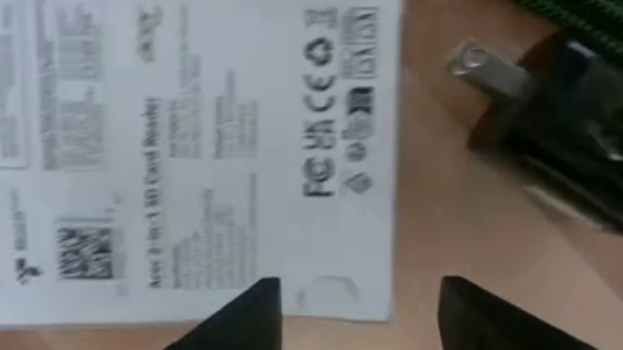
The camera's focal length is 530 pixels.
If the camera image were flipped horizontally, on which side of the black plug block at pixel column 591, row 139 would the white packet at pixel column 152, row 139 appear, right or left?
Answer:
right
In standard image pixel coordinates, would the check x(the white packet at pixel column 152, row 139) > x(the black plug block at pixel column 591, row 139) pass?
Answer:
no
